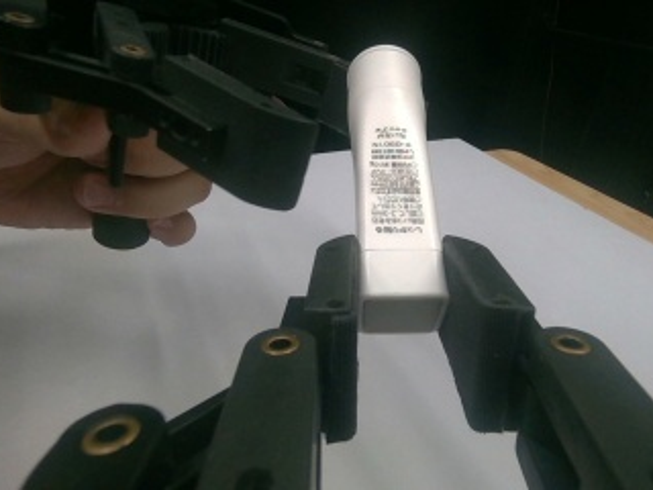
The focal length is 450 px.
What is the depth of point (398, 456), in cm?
19.4
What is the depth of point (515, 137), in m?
1.38
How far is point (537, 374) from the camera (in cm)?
6.5
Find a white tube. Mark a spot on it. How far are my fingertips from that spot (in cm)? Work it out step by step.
Where the fingertips would meet: pixel (388, 270), depth ≈ 11.2 cm
White tube: pixel (403, 280), depth ≈ 8.1 cm
Ahead = object depth - fingertip depth = 8.1 - 11.2 = -3.1 cm
Right of the fingertips ≈ 0.0 cm
Down from the fingertips ≈ 0.0 cm
Distance = √(ahead² + right² + down²) = √((-3.1)² + 0.0² + 0.0²) = 3.1 cm
